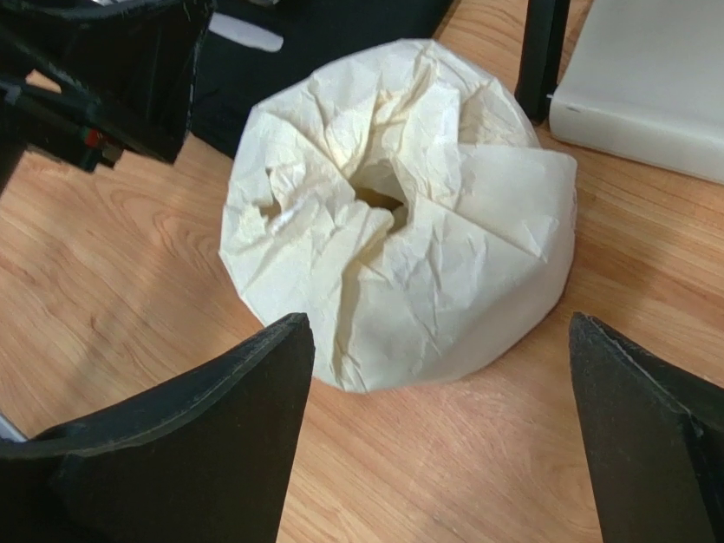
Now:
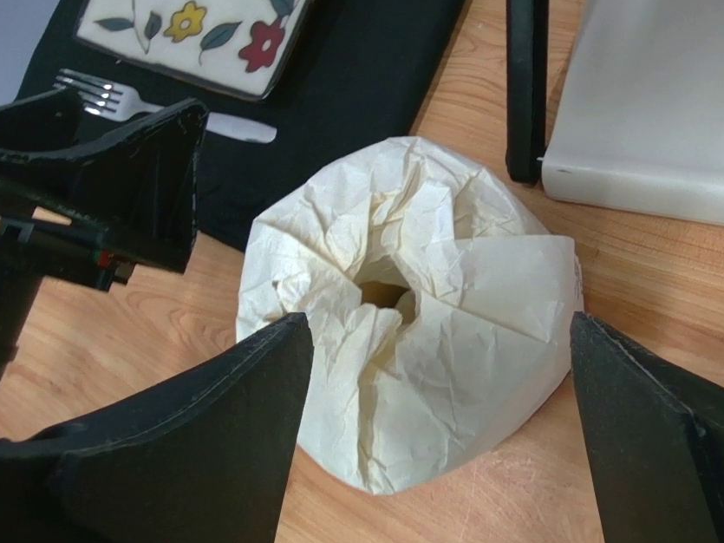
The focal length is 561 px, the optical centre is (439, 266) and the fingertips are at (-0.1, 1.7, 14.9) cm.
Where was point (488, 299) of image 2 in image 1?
[484, 206]
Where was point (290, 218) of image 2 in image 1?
[290, 110]
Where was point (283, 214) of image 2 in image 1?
[283, 106]
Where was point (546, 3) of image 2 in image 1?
out of view
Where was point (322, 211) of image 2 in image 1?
[325, 105]
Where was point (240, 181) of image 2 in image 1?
[240, 88]
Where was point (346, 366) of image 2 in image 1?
[331, 260]
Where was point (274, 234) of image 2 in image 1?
[273, 121]
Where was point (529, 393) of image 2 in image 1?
[510, 315]
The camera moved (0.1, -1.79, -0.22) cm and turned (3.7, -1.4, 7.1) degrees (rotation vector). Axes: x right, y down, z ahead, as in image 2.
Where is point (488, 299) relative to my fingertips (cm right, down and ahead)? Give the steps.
Match in image 1: (484, 206)
Lens distortion: small
Corrected for the turn = (484, 206) rotated by (-3.7, 1.4, -7.1) degrees = (492, 236)
Shift in y = 236 − 299 = -63 px
Pixels from centre = 236 − 266 = -30 px
Depth = (focal length × move down − pixels from centre × move ahead) ÷ shift = (561 × (-1.79) − (-30) × (-0.22)) ÷ (-63) = (-1004.19 − 6.6) ÷ (-63) = -1010.79 ÷ (-63) = 16.0 cm
Right of the camera = (x − centre x) × depth ÷ focal length = (488 − 439) × 16.0 ÷ 561 = 1.4 cm
Down from the camera = (y − centre y) × depth ÷ focal length = (299 − 266) × 16.0 ÷ 561 = 0.9 cm
Offset = (right, down, depth) − fingertips = (1.4, 0.9, 16.0) − (-0.1, 1.7, 14.9) = (1.5, -0.8, 1.1) cm
Would the fingertips close on that exact spot? maybe
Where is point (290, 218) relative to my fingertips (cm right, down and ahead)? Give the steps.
Match in image 1: (290, 110)
Lens distortion: small
Corrected for the turn = (290, 110) rotated by (-3.7, 1.4, -7.1) degrees = (291, 167)
Shift in y = 167 − 218 = -51 px
Pixels from centre = 167 − 266 = -99 px
Depth = (focal length × move down − pixels from centre × move ahead) ÷ shift = (561 × (-1.79) − (-99) × (-0.22)) ÷ (-51) = (-1004.19 − 21.78) ÷ (-51) = -1025.97 ÷ (-51) = 20.1 cm
Right of the camera = (x − centre x) × depth ÷ focal length = (290 − 439) × 20.1 ÷ 561 = -5.3 cm
Down from the camera = (y − centre y) × depth ÷ focal length = (218 − 266) × 20.1 ÷ 561 = -1.7 cm
Offset = (right, down, depth) − fingertips = (-5.3, -1.7, 20.1) − (-0.1, 1.7, 14.9) = (-5.2, -3.4, 5.2) cm
Would the fingertips close on that exact spot? no
